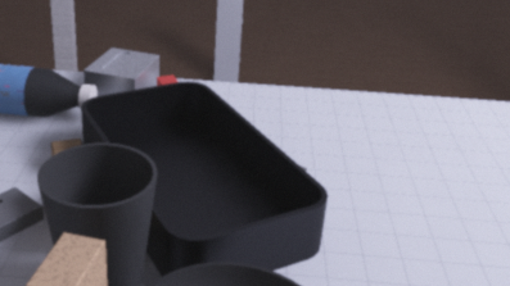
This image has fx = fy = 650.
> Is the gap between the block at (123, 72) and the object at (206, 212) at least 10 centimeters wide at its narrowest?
nope
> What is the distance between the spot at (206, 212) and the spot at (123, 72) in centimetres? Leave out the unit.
26
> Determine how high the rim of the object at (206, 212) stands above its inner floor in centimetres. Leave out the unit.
5
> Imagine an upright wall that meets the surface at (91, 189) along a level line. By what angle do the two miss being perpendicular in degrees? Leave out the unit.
83
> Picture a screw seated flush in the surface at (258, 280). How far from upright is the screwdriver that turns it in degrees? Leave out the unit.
64
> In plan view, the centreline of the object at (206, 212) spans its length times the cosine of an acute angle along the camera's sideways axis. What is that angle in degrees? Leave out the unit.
59
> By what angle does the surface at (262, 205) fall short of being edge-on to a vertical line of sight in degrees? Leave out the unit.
90
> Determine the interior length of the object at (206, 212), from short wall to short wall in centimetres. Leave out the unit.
26
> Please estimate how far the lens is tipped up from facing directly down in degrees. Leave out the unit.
60
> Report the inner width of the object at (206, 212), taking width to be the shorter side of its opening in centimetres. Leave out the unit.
14
